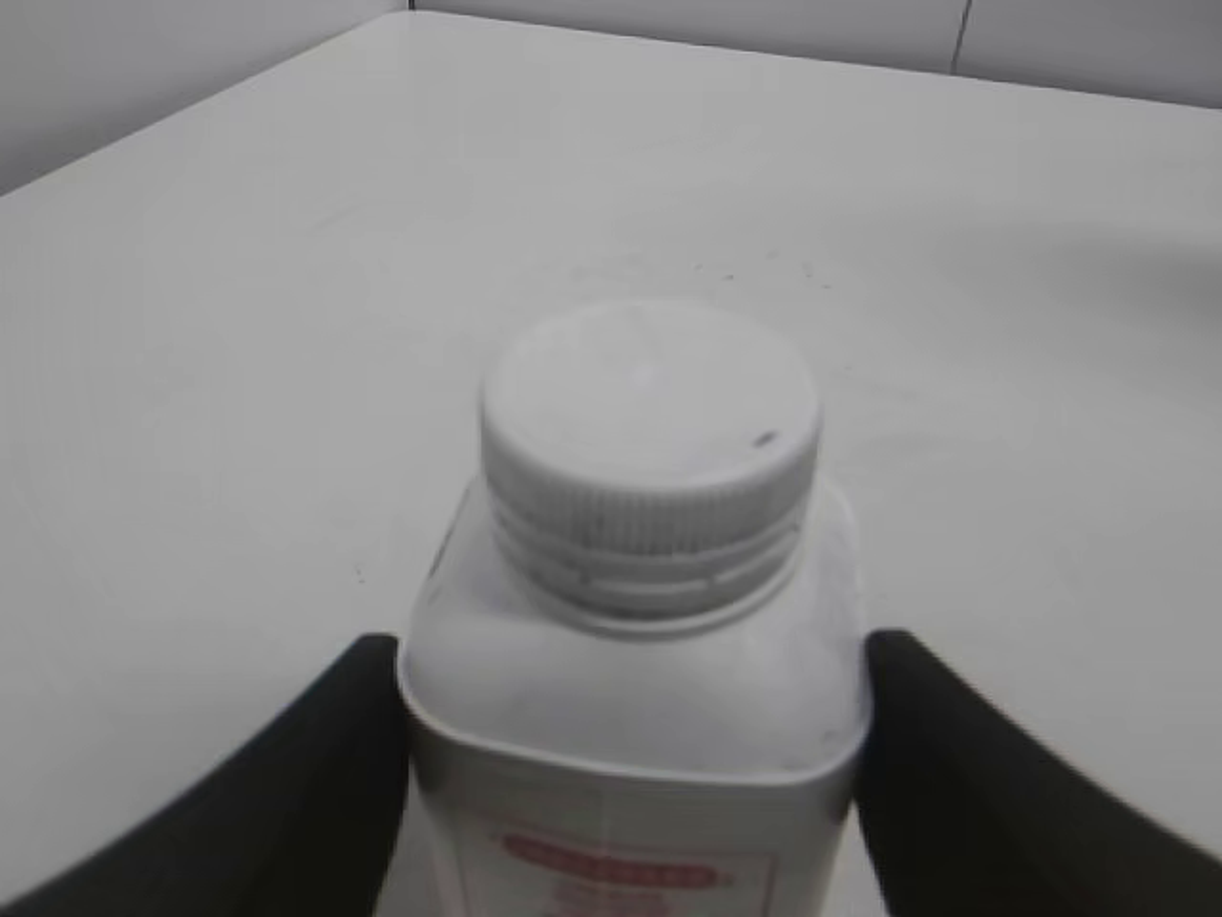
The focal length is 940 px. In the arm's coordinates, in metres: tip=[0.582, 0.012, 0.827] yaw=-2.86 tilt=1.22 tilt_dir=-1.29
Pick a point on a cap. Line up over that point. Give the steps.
Cap: pixel (652, 428)
Where the gripper would land: (632, 704)
Gap right in the picture ~ 0.001 m
Gap up in the picture ~ 0.007 m
Picture right, in the arm's axes = (cos(yaw), sin(yaw)) = (cos(-2.86), sin(-2.86)) = (-0.961, -0.278)
Picture up, in the arm's axes = (-sin(yaw), cos(yaw)) = (0.278, -0.961)
Move = gap right * picture right + gap up * picture up = 0.001 * (-0.961, -0.278) + 0.007 * (0.278, -0.961) = (0.001, -0.007) m
Target = tip + move = (0.582, 0.012) + (0.001, -0.007) = (0.583, 0.005) m
Distance to move = sqrt(0.001**2 + (-0.007)**2) = 0.007 m
Already lined up (within 0.02 m)? 0.007 < 0.02, so yes
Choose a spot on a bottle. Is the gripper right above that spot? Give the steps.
Bottle: pixel (634, 686)
Where the gripper would land: (632, 704)
Gap right in the picture ~ -0.001 m
Gap up in the picture ~ -0.009 m
Picture right, in the arm's axes = (cos(yaw), sin(yaw)) = (cos(-2.86), sin(-2.86)) = (-0.961, -0.278)
Picture up, in the arm's axes = (-sin(yaw), cos(yaw)) = (0.278, -0.961)
Move = gap right * picture right + gap up * picture up = -0.001 * (-0.961, -0.278) + (-0.009) * (0.278, -0.961) = (-0.002, 0.009) m
Target = tip + move = (0.582, 0.012) + (-0.002, 0.009) = (0.580, 0.021) m
Distance to move = sqrt((-0.002)**2 + 0.009**2) = 0.009 m
Lined up (within 0.02 m)? 0.009 < 0.02, so yes
